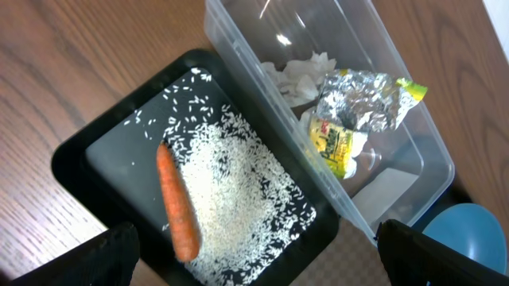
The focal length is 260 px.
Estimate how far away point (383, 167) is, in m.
0.36
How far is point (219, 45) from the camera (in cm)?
27.0
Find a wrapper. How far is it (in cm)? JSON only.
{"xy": [338, 139], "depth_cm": 30.6}
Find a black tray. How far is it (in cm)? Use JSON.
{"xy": [79, 151], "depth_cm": 26.0}
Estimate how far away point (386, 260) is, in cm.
9.2
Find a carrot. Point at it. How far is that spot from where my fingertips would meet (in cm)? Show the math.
Where the fingertips would meet: at (253, 234), depth ≈ 9.5 cm
Carrot: at (176, 202), depth ≈ 27.2 cm
Forward = object depth - fingertip depth = 27.2 - 9.5 = 17.7 cm
Right of the fingertips ≈ -8.3 cm
Down from the fingertips ≈ 2.8 cm
Distance = √(forward² + right² + down²) = √(17.7² + (-8.3)² + 2.8²) = 19.7 cm
